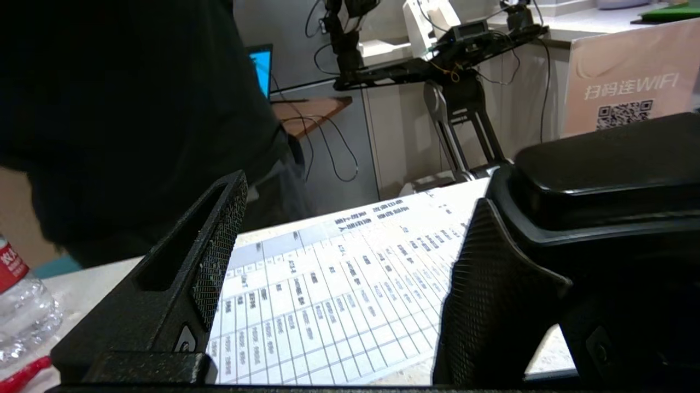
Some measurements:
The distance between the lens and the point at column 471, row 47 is 109.7 centimetres.
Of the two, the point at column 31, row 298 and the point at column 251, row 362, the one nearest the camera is the point at column 251, row 362.
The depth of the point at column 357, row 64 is 120.5 centimetres.
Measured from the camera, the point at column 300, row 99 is 131.7 centimetres away.
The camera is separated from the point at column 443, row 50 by 114.0 centimetres.
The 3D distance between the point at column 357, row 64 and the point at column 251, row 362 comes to 111.3 centimetres.
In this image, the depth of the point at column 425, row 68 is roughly 118.8 centimetres.
